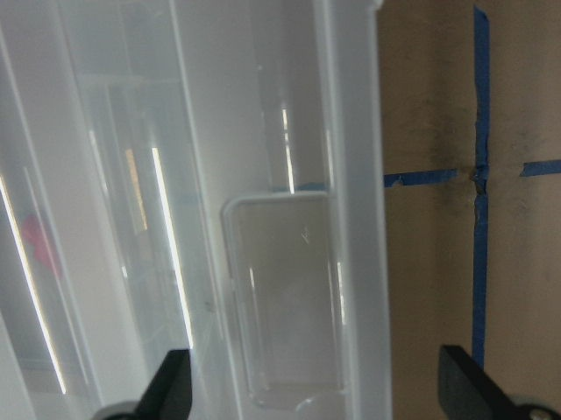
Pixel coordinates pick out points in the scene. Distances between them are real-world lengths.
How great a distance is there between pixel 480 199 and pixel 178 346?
277mm

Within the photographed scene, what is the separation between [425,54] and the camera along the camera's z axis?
281mm

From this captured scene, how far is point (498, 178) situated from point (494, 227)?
3.8cm

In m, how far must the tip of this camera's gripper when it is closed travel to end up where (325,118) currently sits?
0.188

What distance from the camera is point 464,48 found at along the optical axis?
27.7 cm

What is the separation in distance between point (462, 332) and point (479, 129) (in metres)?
0.168

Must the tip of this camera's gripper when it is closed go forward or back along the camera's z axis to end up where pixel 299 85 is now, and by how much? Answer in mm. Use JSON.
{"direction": "forward", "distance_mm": 134}

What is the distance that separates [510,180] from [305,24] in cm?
18.8

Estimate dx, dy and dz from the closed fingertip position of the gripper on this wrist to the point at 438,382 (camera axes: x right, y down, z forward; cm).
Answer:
(4.5, 0.4, -1.3)

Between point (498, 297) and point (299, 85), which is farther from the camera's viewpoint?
point (498, 297)

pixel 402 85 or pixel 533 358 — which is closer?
pixel 402 85

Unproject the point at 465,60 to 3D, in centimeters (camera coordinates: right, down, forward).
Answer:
(12.4, -10.1, 27.9)

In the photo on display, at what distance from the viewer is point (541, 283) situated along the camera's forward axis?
318mm

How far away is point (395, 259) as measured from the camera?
32.7 cm

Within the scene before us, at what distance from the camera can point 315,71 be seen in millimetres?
290

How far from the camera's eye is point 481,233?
31.3 cm

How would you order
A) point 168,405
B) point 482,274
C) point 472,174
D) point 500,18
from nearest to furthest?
point 168,405 → point 500,18 → point 472,174 → point 482,274

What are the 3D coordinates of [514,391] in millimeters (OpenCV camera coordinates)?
(198, 160, 349)

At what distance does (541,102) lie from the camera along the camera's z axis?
28.1 centimetres

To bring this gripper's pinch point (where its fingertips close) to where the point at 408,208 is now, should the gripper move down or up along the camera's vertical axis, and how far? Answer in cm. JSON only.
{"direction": "up", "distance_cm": 5.9}

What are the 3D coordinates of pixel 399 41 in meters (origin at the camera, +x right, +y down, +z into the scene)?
(0.079, -0.115, 0.281)

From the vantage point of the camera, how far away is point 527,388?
0.346 metres

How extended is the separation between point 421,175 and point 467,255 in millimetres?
75

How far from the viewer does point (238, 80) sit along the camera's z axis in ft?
0.970

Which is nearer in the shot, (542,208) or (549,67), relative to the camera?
(549,67)

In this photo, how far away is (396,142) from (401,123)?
0.014 metres

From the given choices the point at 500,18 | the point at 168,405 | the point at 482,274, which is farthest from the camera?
the point at 482,274
